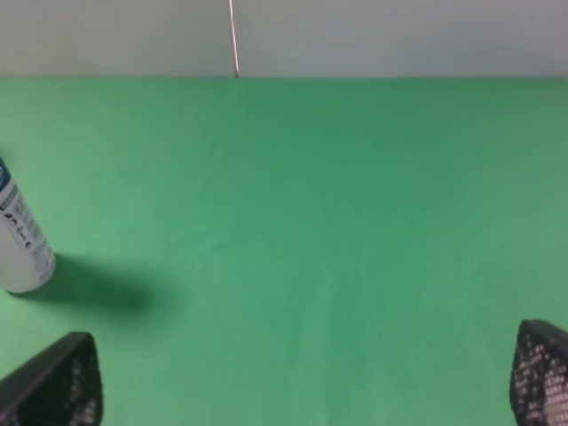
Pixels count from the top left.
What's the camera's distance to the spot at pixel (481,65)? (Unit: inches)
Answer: 26.6 in
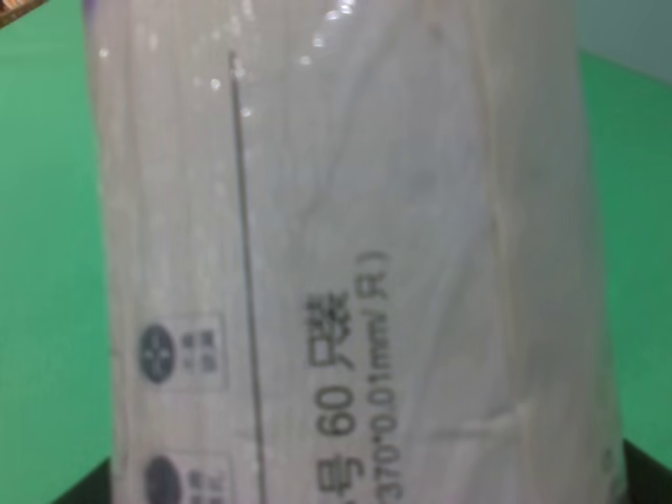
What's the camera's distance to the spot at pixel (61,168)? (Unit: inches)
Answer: 21.6 in
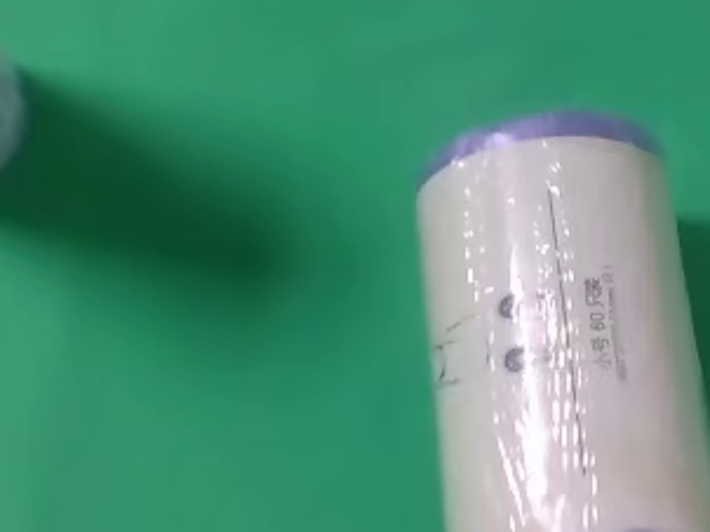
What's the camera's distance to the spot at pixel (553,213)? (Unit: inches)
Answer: 12.8 in
